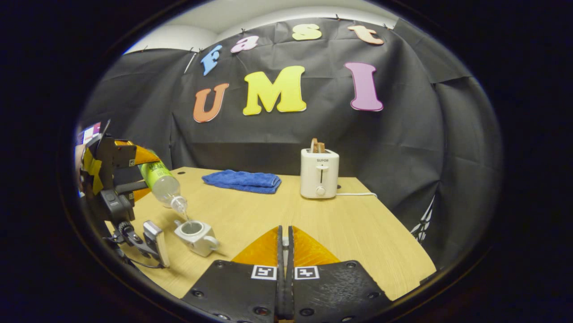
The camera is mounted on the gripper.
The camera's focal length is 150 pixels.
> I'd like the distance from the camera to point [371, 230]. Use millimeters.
260 mm.
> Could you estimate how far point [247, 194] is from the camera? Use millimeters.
I'd estimate 512 mm.
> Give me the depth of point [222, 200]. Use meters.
Point [222, 200] sits about 0.439 m away.
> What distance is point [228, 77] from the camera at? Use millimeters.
Maybe 729 mm.
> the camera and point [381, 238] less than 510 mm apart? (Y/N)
Y
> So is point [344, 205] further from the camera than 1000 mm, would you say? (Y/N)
N
